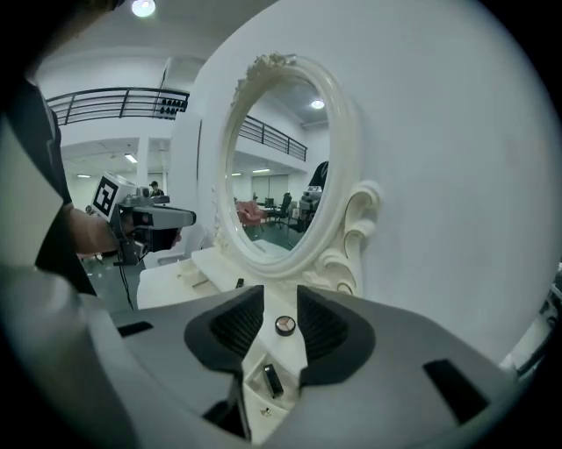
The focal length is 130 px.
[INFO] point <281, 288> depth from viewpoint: 36 cm
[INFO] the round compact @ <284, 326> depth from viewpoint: 26 cm
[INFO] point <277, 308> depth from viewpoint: 33 cm
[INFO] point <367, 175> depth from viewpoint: 19 cm
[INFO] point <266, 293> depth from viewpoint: 39 cm
